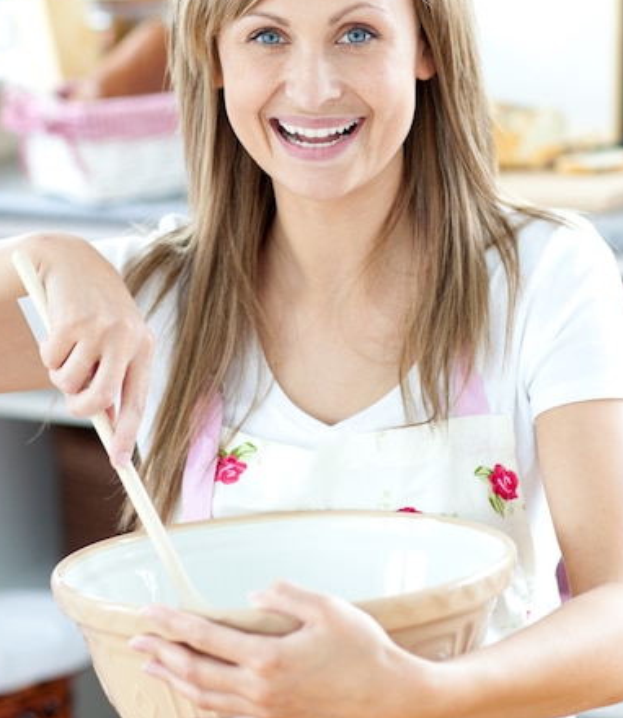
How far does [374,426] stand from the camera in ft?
4.94

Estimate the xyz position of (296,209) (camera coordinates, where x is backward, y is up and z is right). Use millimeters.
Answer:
(-1569, 128, -13)

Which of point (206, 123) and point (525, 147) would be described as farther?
point (525, 147)

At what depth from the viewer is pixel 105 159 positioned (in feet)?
8.20

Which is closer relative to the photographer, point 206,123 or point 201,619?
point 201,619

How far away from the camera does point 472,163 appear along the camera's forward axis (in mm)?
1540

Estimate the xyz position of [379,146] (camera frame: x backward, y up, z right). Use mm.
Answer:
(-1462, 170, 54)

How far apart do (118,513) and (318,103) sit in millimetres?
1404

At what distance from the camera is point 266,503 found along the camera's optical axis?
1503mm

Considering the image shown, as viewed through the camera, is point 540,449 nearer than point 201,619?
No

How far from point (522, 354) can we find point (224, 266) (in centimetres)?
28

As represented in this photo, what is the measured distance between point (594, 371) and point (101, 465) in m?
1.50

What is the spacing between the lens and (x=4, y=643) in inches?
103

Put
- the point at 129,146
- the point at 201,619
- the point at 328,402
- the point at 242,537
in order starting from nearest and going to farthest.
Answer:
the point at 201,619 < the point at 242,537 < the point at 328,402 < the point at 129,146

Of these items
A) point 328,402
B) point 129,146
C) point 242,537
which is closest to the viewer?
point 242,537

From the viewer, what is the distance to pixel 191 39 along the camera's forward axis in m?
1.50

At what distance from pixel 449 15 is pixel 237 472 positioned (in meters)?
0.41

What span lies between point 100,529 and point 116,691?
1776 mm

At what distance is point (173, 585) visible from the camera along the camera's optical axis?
1180 mm

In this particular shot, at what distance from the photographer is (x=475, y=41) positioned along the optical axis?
154cm

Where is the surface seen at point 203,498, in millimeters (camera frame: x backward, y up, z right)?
(-1520, -116, -90)

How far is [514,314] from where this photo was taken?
4.90ft

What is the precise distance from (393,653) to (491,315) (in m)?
0.54
